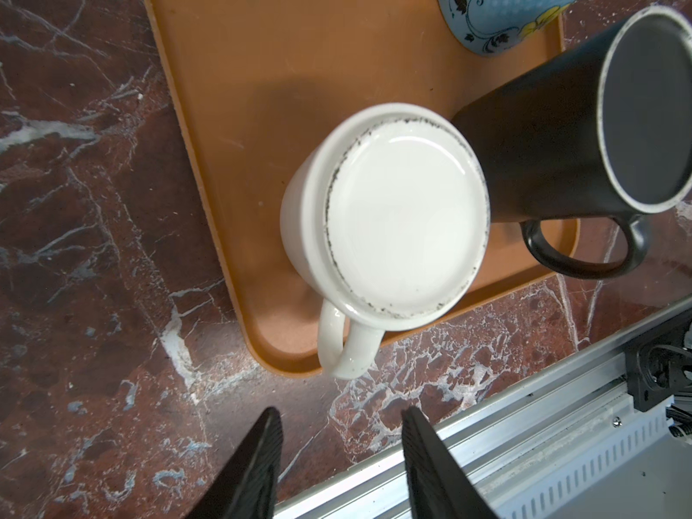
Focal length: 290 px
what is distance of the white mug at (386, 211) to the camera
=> About 107 millimeters
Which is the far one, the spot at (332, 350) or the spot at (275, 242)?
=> The spot at (275, 242)
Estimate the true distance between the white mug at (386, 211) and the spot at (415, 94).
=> About 127 millimeters
